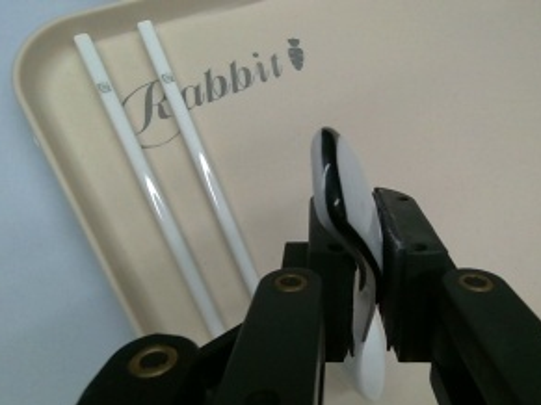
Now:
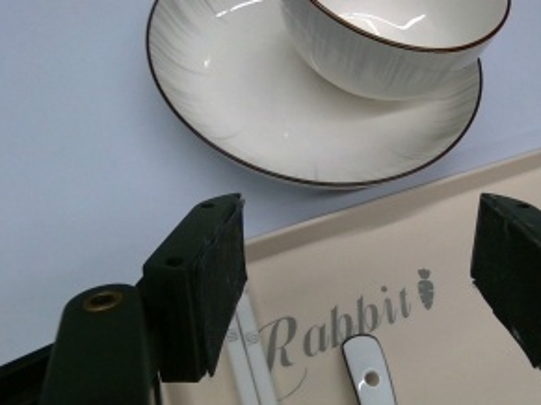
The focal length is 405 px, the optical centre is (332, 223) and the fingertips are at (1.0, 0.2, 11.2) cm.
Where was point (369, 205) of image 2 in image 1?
out of view
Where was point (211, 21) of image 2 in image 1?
out of view
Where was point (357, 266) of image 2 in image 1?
[228, 36]
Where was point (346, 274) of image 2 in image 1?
[217, 45]
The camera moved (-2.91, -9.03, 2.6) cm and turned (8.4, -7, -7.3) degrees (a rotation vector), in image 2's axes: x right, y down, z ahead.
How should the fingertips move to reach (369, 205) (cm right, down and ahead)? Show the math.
Match in image 1: out of view, so can't triangulate
Depth ≈ 20.0 cm
Right of the camera = (x − centre x) × depth / focal length = (369 − 332) × 20.0 / 405 = 1.8 cm
Down from the camera = (y − centre y) × depth / focal length = (205 − 223) × 20.0 / 405 = -0.9 cm
From the fingertips = (right, down, depth) − fingertips = (1.8, -0.9, 20.0) − (1.0, 0.2, 11.2) = (0.8, -1.1, 8.8) cm
Between the fingers? no
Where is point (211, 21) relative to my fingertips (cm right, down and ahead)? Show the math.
Match in image 1: out of view, so can't triangulate
Depth ≈ 23.8 cm
Right of the camera ≈ -7.2 cm
Down from the camera ≈ -12.0 cm
From the fingertips = (right, down, depth) − fingertips = (-7.2, -12.0, 23.8) − (1.0, 0.2, 11.2) = (-8.2, -12.2, 12.6) cm
Between the fingers? no
